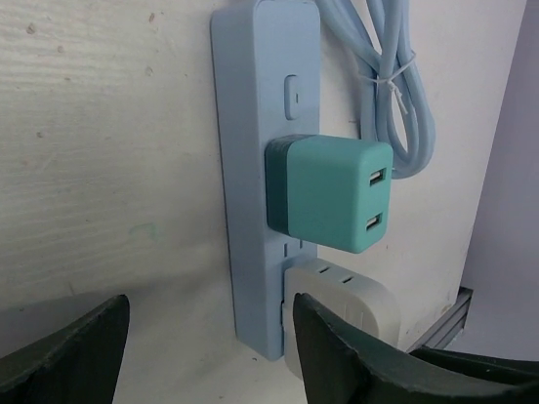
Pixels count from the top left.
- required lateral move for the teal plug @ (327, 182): Right.
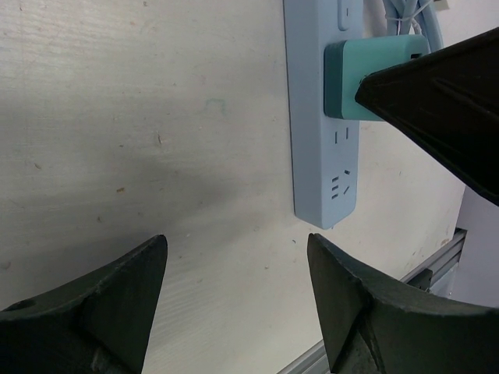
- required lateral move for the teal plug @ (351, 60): Right.
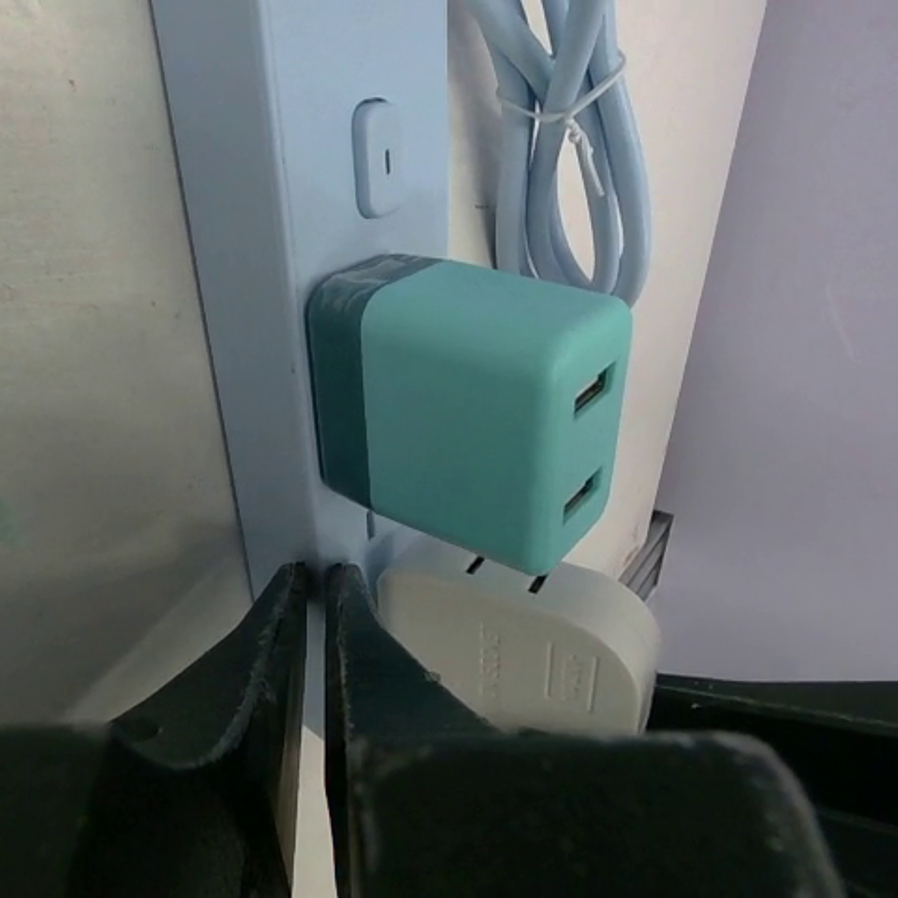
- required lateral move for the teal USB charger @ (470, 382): Right.
